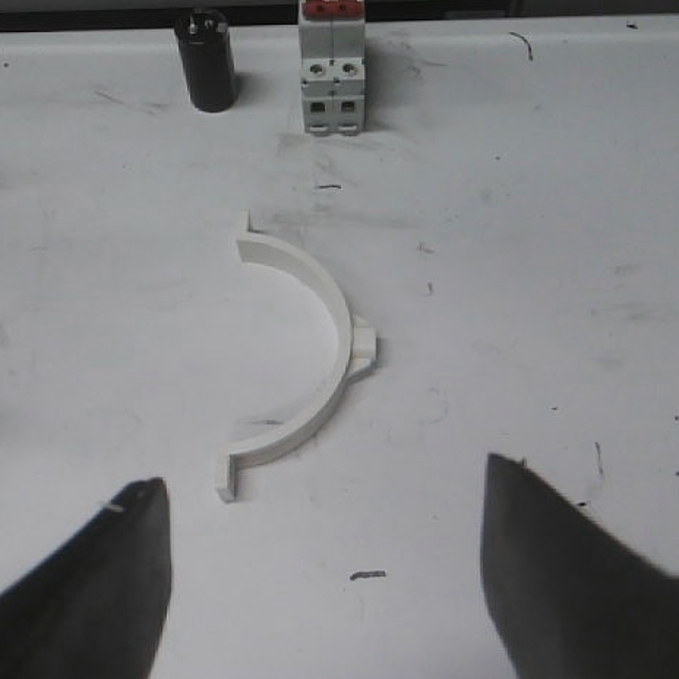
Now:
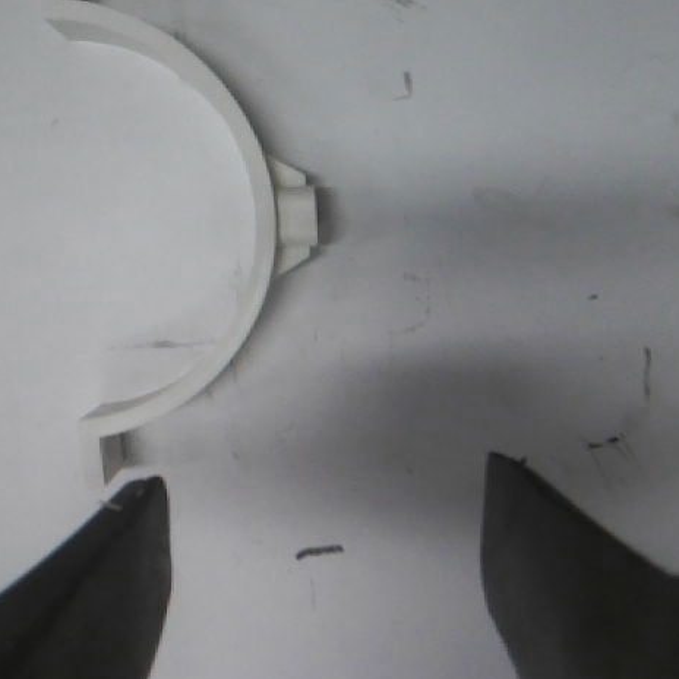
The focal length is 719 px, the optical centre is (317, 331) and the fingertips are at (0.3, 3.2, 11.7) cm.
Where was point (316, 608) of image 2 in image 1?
[364, 621]
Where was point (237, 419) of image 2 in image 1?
[315, 473]
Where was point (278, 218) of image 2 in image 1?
[352, 342]
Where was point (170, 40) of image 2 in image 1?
[304, 253]
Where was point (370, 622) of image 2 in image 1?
[406, 637]
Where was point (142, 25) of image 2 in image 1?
[288, 245]
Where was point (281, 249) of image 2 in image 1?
[353, 358]
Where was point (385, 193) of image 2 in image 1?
[417, 342]
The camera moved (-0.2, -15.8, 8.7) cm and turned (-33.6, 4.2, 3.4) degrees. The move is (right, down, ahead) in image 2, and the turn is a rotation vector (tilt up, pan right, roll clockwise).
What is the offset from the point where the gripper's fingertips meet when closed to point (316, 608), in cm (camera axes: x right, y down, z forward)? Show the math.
In image 1: (364, 621)
Lens distortion: small
Corrected for the turn = (364, 621) rotated by (33.6, -4.2, -3.4) degrees = (312, 181)
Disparity in y = 181 - 608 = -427 px
Pixels from centre = 181 - 331 = -150 px
Depth = (focal length * move down - pixels from centre * move ahead) / disparity = (719 * (-15.8) - (-150) * 8.7) / (-427) = (-11360.2 - (-1305)) / (-427) = -10055.2 / (-427) = 23.5 cm
Right of the camera = (x - centre x) * depth / focal length = (316 - 317) * 23.5 / 719 = 0.0 cm
Down from the camera = (y - centre y) * depth / focal length = (608 - 331) * 23.5 / 719 = 9.1 cm
From the fingertips = (right, down, depth) - fingertips = (0.0, 9.1, 23.5) - (0.3, 3.2, 11.7) = (-0.3, 5.9, 11.8) cm
Would the fingertips close on that exact spot? no
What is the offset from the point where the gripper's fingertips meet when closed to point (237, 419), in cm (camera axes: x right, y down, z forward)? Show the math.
In image 1: (315, 473)
Lens distortion: small
Corrected for the turn = (315, 473) rotated by (33.6, -4.2, -3.4) degrees = (254, 36)
Disparity in y = 36 - 419 = -383 px
Pixels from centre = 36 - 331 = -295 px
Depth = (focal length * move down - pixels from centre * move ahead) / disparity = (719 * (-15.8) - (-295) * 8.7) / (-383) = (-11360.2 - (-2566.5)) / (-383) = -8793.7 / (-383) = 23.0 cm
Right of the camera = (x - centre x) * depth / focal length = (237 - 317) * 23.0 / 719 = -2.6 cm
Down from the camera = (y - centre y) * depth / focal length = (419 - 331) * 23.0 / 719 = 2.8 cm
From the fingertips = (right, down, depth) - fingertips = (-2.6, 2.8, 23.0) - (0.3, 3.2, 11.7) = (-2.9, -0.4, 11.3) cm
Would the fingertips close on that exact spot? no
